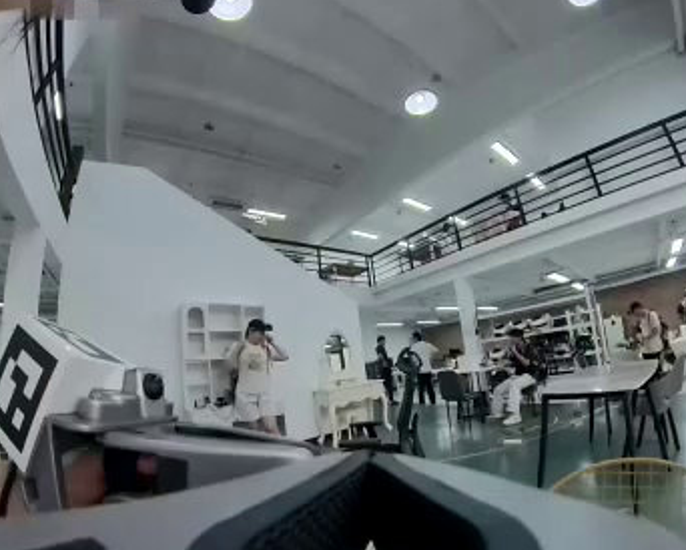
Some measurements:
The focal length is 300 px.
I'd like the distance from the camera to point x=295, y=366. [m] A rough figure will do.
3.6 m
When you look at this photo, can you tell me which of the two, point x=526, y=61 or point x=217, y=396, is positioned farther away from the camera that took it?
point x=526, y=61
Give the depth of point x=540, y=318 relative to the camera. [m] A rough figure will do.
4.0 m
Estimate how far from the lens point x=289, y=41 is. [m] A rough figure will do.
3.9 m
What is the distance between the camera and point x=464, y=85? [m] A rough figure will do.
4.7 m
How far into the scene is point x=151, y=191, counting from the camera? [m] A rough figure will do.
3.0 m
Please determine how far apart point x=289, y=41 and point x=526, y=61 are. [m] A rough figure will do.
3.7 m
